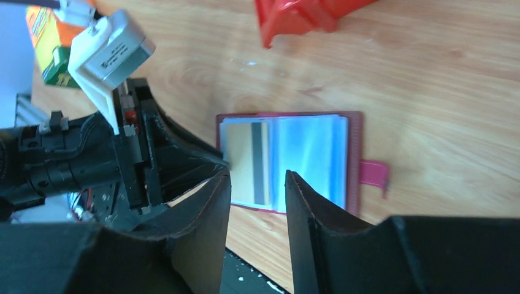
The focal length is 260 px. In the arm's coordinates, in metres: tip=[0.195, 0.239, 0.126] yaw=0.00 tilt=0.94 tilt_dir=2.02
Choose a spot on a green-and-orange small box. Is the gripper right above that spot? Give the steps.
Green-and-orange small box: at (53, 33)
Spot straight below the gripper: (312, 158)
Error right in the image ≈ -0.343 m
Error up in the image ≈ 0.160 m
Image right, in the arm's axes = (cos(yaw), sin(yaw)) = (cos(0.00), sin(0.00)) = (1.000, 0.000)
Image up, in the arm's axes = (-sin(yaw), cos(yaw)) = (0.000, 1.000)
Move = error right × image right + error up × image up = -0.343 × (1.000, 0.000) + 0.160 × (0.000, 1.000) = (-0.343, 0.160) m
Goal = tip + move = (0.195, 0.239) + (-0.343, 0.160) = (-0.148, 0.399) m
Distance to move = √((-0.343)² + 0.160²) = 0.378 m
Lined up (within 0.02 m)? 0.378 ≥ 0.02, so no
